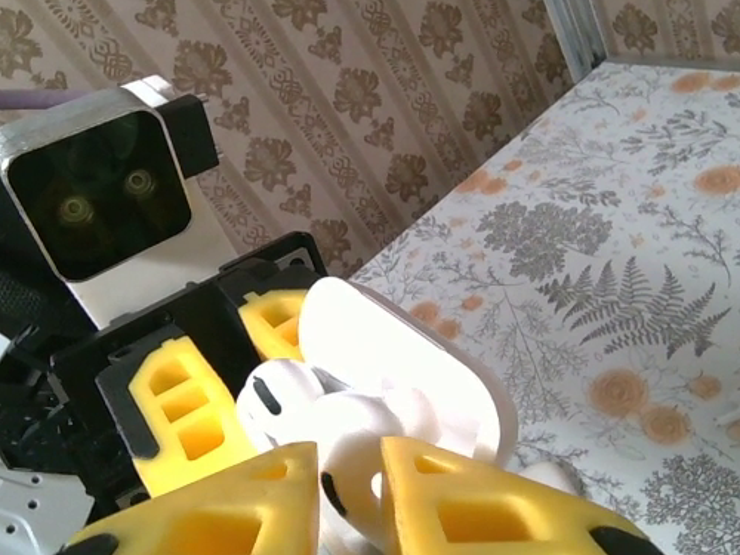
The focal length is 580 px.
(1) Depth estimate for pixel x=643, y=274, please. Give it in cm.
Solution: 50.6
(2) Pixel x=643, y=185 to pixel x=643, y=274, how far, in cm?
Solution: 12.2
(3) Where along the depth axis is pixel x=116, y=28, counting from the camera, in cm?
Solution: 57.8
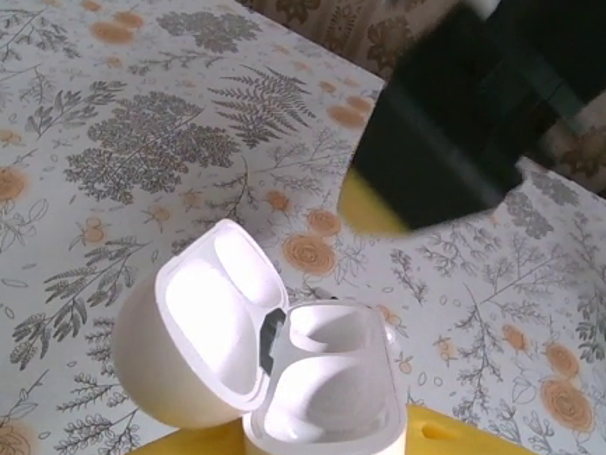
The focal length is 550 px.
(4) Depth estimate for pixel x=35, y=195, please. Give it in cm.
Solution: 34.3
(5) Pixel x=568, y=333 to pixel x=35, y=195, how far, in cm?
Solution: 39.5
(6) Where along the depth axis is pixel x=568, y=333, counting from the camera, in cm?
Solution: 41.7
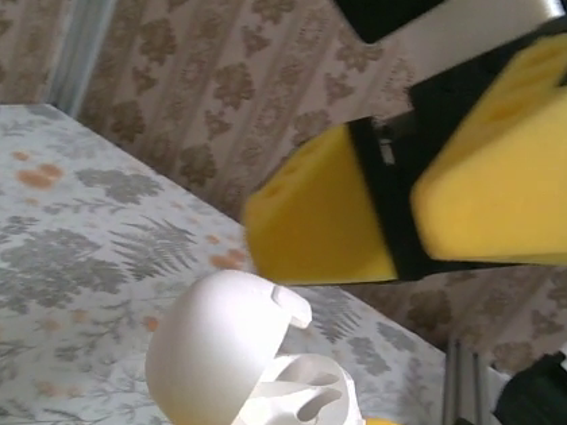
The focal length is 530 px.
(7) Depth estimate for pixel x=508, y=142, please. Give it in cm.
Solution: 9.7
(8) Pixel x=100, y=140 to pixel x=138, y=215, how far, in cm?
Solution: 21.1
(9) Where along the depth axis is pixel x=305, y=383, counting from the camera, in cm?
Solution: 7.9
